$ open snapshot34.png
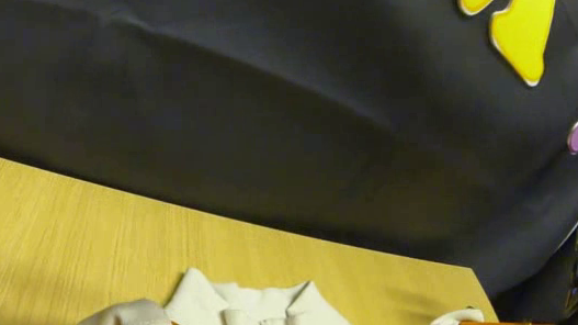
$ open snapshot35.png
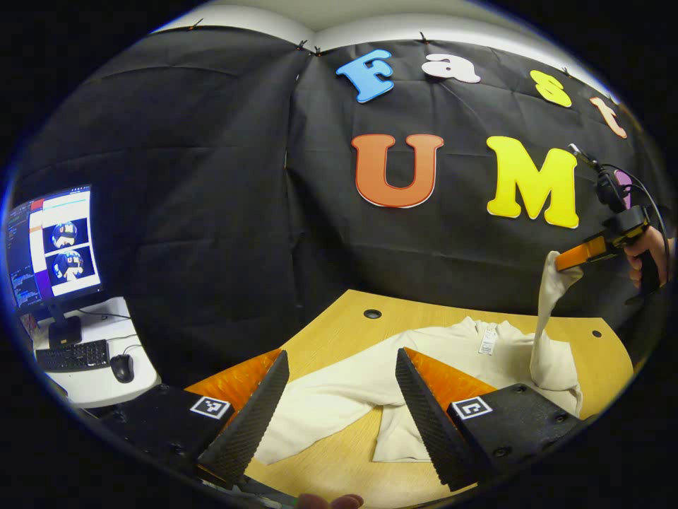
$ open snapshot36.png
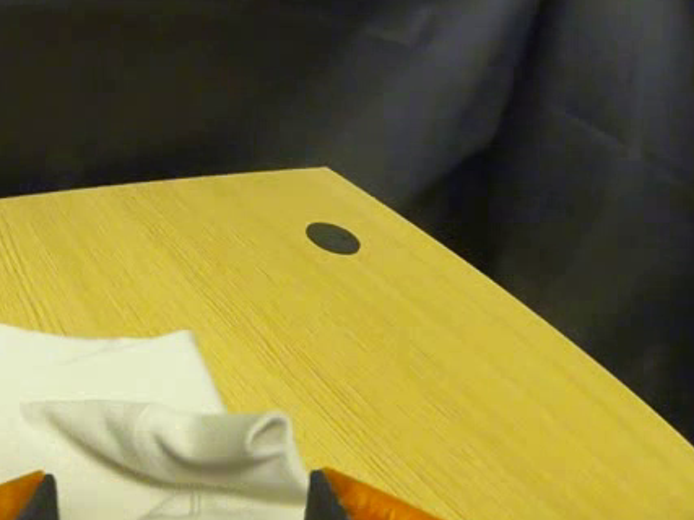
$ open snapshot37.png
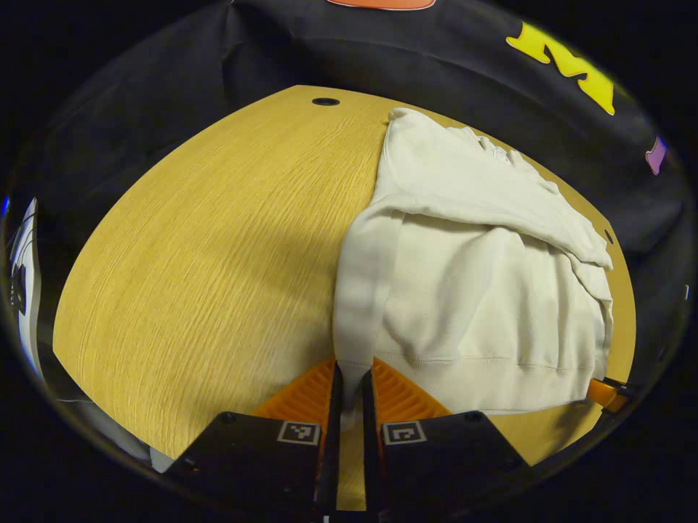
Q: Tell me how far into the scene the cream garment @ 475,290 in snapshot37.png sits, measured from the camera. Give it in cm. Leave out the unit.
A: 14.2
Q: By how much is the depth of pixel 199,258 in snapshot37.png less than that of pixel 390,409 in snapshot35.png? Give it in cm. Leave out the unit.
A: 10.7
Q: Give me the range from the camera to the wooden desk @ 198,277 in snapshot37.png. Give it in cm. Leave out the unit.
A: 14.8
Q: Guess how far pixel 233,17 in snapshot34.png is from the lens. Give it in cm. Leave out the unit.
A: 26.3
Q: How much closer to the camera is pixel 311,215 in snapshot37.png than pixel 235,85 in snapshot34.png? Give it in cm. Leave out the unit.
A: 10.8
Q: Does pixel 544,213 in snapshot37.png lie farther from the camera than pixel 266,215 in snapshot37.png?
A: Yep.
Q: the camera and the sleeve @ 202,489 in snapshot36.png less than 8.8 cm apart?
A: Nope.
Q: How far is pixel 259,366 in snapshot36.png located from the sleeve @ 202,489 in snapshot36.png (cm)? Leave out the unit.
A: 10.5
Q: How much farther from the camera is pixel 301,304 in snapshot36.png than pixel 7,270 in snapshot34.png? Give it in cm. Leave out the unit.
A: 14.0
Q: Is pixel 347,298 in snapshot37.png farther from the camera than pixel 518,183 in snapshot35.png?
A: Nope.
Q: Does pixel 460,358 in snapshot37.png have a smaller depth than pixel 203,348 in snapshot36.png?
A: Yep.
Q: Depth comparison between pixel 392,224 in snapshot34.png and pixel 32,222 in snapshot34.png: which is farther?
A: pixel 392,224 in snapshot34.png
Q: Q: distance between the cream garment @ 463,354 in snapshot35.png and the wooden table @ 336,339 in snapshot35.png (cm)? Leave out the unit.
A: 28.2
